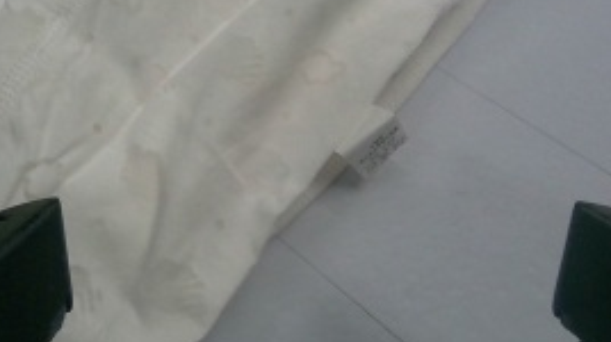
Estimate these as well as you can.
### For this image, determine the depth of the white garment. Tell me briefly.
15.7 cm from the camera.

### Can I get the width of the small white care label? Tell me briefly.
The small white care label: about 2.0 cm.

### What is the depth value of the small white care label? Tell me briefly.
15.6 cm.

